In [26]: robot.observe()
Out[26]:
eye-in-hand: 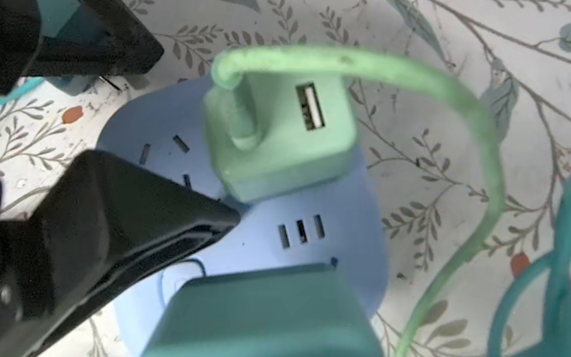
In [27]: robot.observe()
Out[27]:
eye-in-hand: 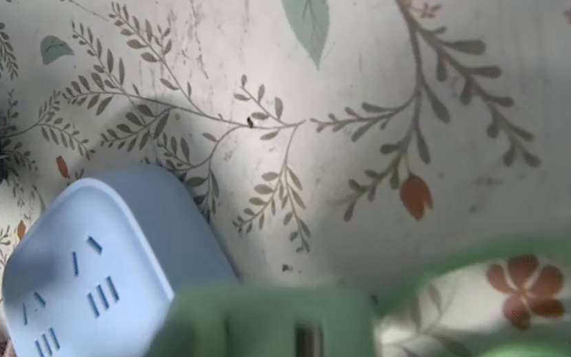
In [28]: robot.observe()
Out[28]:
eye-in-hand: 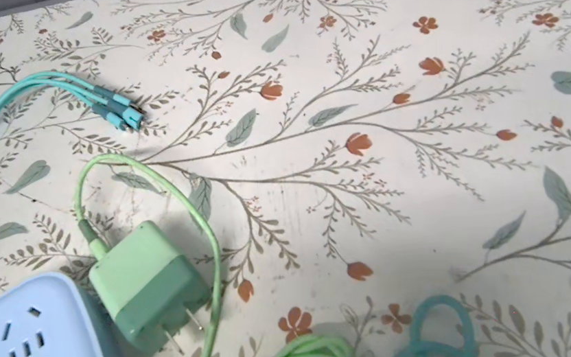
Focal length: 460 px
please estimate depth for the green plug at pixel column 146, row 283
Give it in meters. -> 0.22
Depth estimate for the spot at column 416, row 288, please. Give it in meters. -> 0.22
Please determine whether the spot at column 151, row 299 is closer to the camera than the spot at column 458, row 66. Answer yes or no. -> yes
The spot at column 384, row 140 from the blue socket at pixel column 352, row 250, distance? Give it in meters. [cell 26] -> 0.06
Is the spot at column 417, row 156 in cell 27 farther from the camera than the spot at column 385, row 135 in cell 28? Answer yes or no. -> no
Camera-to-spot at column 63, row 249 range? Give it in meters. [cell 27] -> 0.16
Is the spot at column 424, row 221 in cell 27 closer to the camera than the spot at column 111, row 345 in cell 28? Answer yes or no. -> yes
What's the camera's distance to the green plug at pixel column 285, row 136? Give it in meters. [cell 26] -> 0.12
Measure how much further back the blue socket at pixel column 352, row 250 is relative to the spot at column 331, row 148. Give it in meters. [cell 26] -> 0.04
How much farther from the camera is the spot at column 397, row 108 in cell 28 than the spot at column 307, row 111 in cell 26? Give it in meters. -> 0.16
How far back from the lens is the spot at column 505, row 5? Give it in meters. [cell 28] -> 0.32
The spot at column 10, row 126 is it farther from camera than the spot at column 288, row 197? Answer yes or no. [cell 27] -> yes
